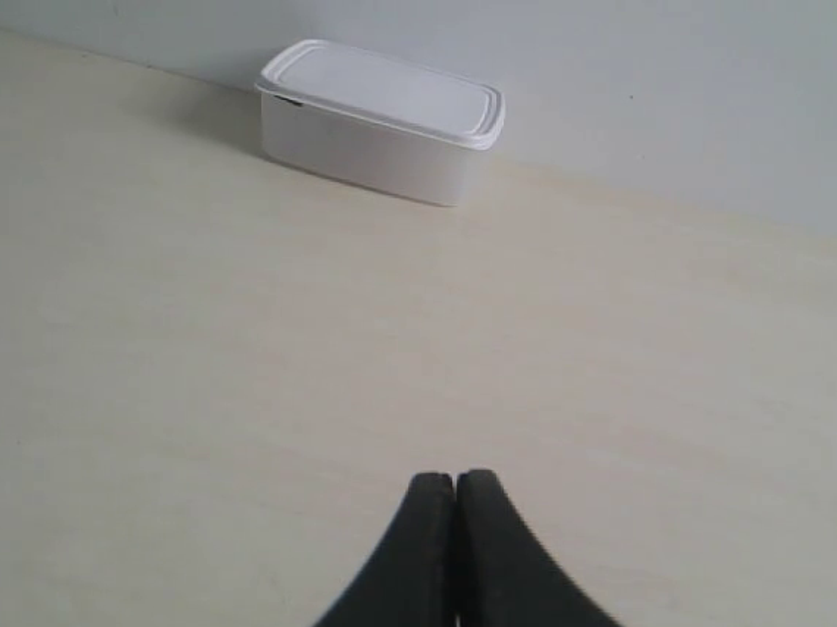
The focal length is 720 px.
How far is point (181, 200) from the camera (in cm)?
50.3
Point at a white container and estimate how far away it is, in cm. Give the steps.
Location: (375, 121)
Edges: (259, 88), (485, 153)
Size in the image = sqrt((485 - 259)**2 + (153 - 88)**2) = 235 px
Real size ~ 17.3 cm
Distance = focal length * real size / size in the image = 720 * 17.3 / 235 = 53.0 cm
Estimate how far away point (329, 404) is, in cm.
37.8
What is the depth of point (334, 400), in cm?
38.2
